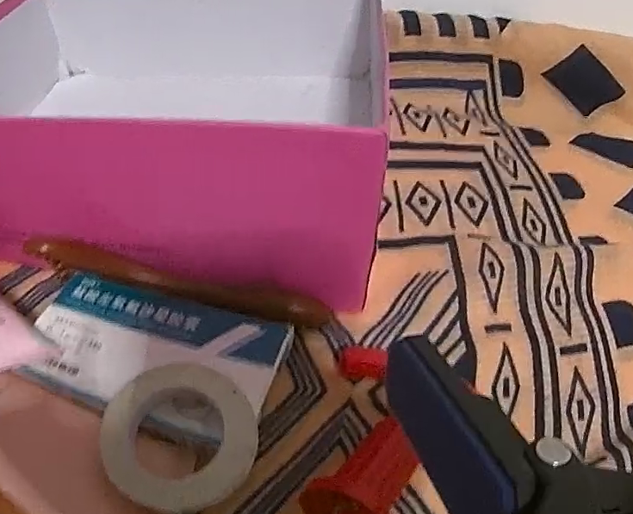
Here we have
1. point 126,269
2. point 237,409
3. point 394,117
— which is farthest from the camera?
point 394,117

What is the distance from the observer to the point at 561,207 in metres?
0.324

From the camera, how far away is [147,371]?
0.649ft

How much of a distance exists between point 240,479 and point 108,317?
0.339 ft

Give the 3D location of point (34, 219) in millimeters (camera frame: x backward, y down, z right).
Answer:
(-241, -17, -142)

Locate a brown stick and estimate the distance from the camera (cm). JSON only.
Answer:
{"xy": [183, 279], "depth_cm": 24.7}

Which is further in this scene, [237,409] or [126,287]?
[126,287]

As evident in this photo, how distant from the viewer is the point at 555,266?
0.887 ft

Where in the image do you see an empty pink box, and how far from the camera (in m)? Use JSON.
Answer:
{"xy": [148, 202], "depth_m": 0.223}

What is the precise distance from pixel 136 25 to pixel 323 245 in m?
0.296

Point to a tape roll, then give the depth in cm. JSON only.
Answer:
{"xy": [180, 439], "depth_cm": 19.6}

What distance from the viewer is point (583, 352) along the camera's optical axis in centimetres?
24.2

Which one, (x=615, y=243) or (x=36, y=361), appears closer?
(x=36, y=361)

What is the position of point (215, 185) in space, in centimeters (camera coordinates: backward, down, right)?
(-21.1, -2.9, -4.1)

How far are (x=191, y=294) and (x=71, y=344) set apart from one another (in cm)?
6.1

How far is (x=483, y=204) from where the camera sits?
32.6 centimetres

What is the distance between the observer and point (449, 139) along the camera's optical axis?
0.378 metres

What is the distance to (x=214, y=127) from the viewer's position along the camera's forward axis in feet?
0.627

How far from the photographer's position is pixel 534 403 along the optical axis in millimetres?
223

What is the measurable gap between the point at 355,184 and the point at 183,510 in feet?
0.445

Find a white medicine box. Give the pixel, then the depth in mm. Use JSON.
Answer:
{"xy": [172, 339], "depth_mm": 225}

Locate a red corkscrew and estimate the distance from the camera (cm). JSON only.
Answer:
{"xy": [362, 476], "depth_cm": 17.3}
